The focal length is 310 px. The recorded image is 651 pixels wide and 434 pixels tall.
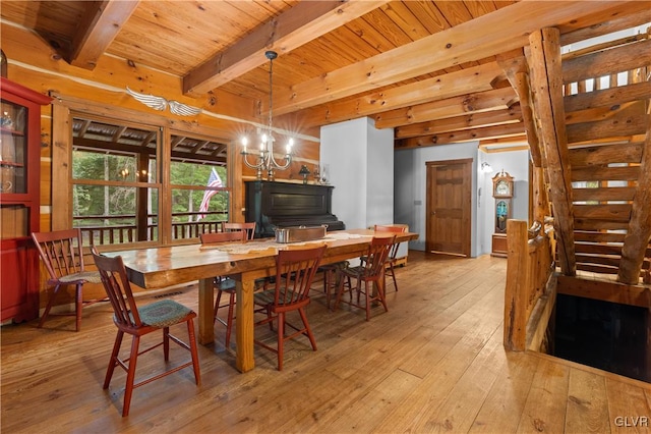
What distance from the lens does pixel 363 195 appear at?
16.9ft

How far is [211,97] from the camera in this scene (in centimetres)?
434

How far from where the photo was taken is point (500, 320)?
10.0 ft

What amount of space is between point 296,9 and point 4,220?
3.14m

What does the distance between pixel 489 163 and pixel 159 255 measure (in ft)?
23.7

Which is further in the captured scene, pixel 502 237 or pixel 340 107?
pixel 502 237

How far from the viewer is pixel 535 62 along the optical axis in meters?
2.44

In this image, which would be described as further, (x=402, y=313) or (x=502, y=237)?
(x=502, y=237)

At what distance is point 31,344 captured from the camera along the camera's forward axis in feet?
8.05

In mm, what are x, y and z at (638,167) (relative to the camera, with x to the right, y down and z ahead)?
(2914, -460, 2859)

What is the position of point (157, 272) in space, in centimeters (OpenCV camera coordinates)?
(-90, 30, 164)

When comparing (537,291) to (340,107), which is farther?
(340,107)

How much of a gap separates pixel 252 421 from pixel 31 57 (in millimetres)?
3802

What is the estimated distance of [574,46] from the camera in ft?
12.6

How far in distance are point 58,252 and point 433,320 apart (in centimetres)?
388

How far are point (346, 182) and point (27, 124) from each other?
13.2 feet

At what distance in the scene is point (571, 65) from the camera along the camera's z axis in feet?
8.16

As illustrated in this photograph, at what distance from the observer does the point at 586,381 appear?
2.00 m

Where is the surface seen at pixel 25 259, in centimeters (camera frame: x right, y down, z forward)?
(-277, 39, 284)

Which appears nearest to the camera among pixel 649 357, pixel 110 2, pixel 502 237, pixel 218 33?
pixel 110 2

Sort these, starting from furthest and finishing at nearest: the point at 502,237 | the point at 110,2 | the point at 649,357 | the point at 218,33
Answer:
the point at 502,237 → the point at 649,357 → the point at 218,33 → the point at 110,2

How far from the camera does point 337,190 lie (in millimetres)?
5535

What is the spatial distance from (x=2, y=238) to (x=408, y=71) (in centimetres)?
407
